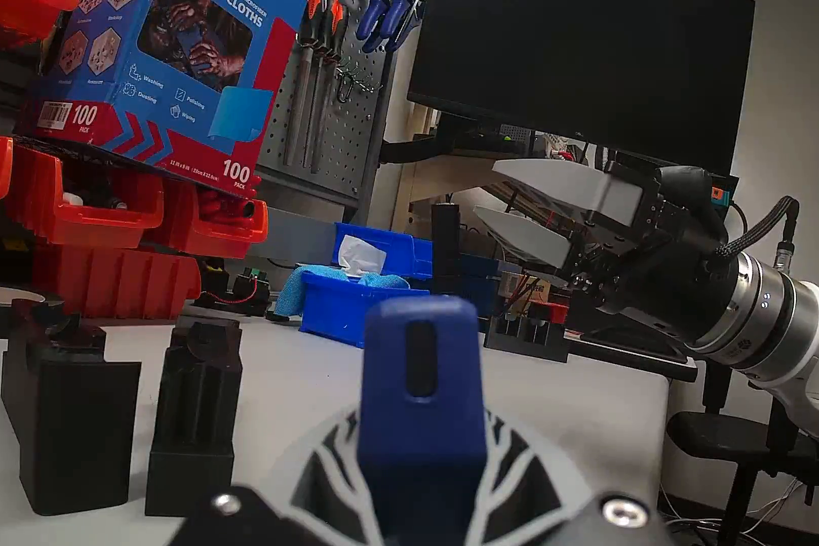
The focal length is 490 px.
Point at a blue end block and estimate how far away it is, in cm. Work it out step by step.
Pixel: (422, 450)
Opposite edges: (358, 460), (485, 460)
Apparent size = 485 - 358 = 127 px
True size ≈ 2.4 cm
Depth = focal length * true size / apparent size = 490 * 2.4 / 127 = 9.3 cm
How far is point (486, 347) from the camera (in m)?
0.782
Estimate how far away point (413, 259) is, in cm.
85.7
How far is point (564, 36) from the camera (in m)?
0.813
